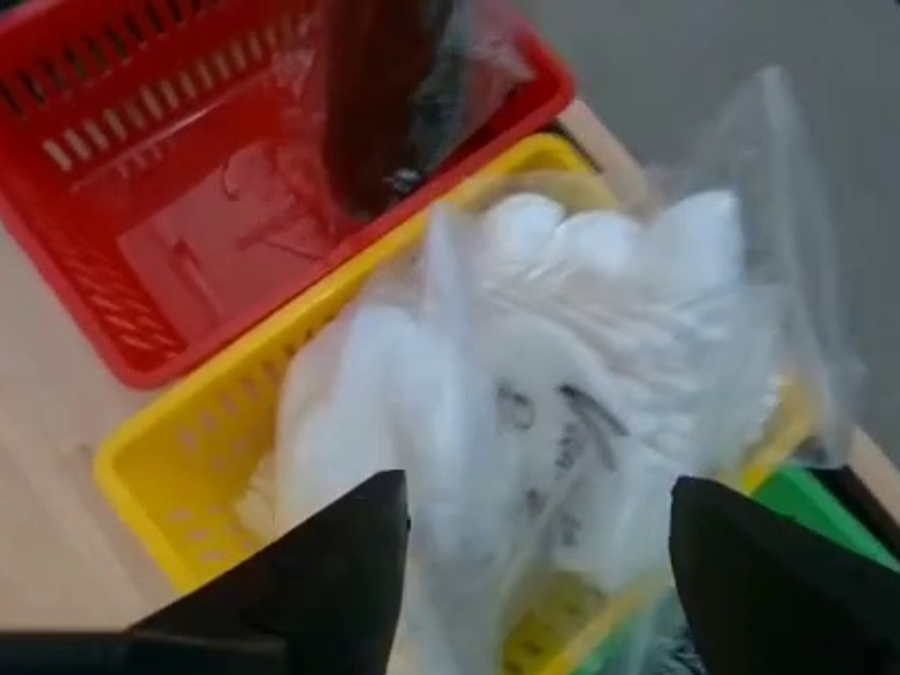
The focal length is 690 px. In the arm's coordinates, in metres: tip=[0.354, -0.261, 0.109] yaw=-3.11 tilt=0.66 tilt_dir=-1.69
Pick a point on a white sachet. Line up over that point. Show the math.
White sachet: at (536, 388)
Spot straight below the gripper: (504, 518)
Offset right in the picture: about 0.006 m
Offset up in the picture: about 0.027 m
Picture right, in the arm's axes = (cos(yaw), sin(yaw)) = (cos(-3.11), sin(-3.11)) = (-1.000, -0.032)
Picture up, in the arm's axes = (-sin(yaw), cos(yaw)) = (0.032, -1.000)
Move = offset right * picture right + offset up * picture up = 0.006 * (-1.000, -0.032) + 0.027 * (0.032, -1.000) = (-0.005, -0.027) m
New position = tip + move = (0.354, -0.261) + (-0.005, -0.027) = (0.349, -0.288) m
Distance to move = sqrt((-0.005)^2 + (-0.027)^2) = 0.027 m
Lined up before the move (within 0.02 m)? 0.027 >= 0.02, so no
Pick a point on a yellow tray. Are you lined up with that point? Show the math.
Yellow tray: at (202, 472)
Spot straight below the gripper: (504, 518)
Offset right in the picture: about -0.076 m
Offset up in the picture: about 0.015 m
Picture right, in the arm's axes = (cos(yaw), sin(yaw)) = (cos(-3.11), sin(-3.11)) = (-1.000, -0.032)
Picture up, in the arm's axes = (-sin(yaw), cos(yaw)) = (0.032, -1.000)
Move = offset right * picture right + offset up * picture up = -0.076 * (-1.000, -0.032) + 0.015 * (0.032, -1.000) = (0.076, -0.013) m
New position = tip + move = (0.354, -0.261) + (0.076, -0.013) = (0.430, -0.274) m
Distance to move = sqrt(0.076^2 + (-0.013)^2) = 0.077 m
Lined up (within 0.02 m)? 0.077 >= 0.02, so no
